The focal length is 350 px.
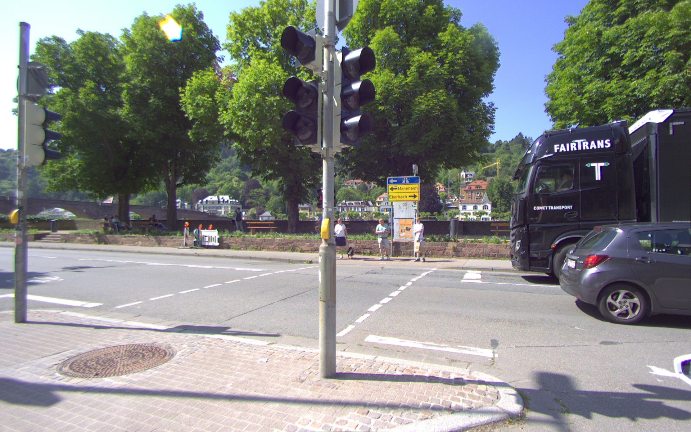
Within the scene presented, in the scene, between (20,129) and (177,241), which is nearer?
(20,129)

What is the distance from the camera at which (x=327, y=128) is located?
3.32m

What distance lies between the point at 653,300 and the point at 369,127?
517 centimetres

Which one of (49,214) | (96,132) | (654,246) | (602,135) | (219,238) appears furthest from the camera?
(49,214)

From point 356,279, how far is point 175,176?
81.4 ft

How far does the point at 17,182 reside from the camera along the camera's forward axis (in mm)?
5057

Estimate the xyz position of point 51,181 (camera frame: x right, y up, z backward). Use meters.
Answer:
(-24.76, 2.96, -29.55)

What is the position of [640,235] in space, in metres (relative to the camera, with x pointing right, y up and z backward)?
(4.47, -0.25, -5.42)

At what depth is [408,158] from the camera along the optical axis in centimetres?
2221

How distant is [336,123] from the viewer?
10.4 ft

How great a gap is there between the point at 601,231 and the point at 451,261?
772 cm

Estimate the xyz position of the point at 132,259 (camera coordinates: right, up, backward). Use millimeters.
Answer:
(-7982, -1470, -13133)

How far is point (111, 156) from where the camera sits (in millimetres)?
28358

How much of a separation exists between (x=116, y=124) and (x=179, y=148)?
14.8ft

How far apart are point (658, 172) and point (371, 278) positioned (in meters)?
7.12

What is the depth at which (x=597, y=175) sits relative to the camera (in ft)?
28.5

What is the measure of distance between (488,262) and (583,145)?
5.31 meters

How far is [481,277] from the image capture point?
9.54 m

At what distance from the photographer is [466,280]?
8812mm

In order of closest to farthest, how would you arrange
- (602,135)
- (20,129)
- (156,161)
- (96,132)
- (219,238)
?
(20,129)
(602,135)
(219,238)
(96,132)
(156,161)

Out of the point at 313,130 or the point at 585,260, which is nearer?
the point at 313,130

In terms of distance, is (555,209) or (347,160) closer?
(555,209)

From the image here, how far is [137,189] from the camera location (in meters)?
34.7
